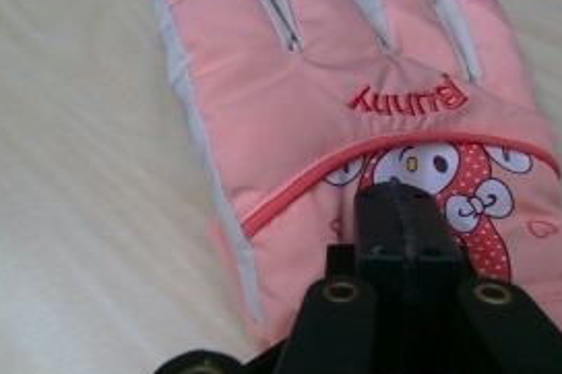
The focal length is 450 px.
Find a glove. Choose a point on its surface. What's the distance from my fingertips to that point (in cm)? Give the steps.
Where the fingertips would meet: at (379, 211), depth ~ 11.2 cm
Glove: at (352, 83), depth ~ 11.9 cm
Forward = object depth - fingertip depth = 11.9 - 11.2 = 0.7 cm
Right of the fingertips ~ -0.7 cm
Down from the fingertips ~ -3.3 cm
Distance = sqrt(forward**2 + right**2 + down**2) = sqrt(0.7**2 + (-0.7)**2 + (-3.3)**2) = 3.4 cm
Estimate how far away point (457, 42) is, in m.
0.151
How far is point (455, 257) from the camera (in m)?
0.077
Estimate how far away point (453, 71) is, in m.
0.142
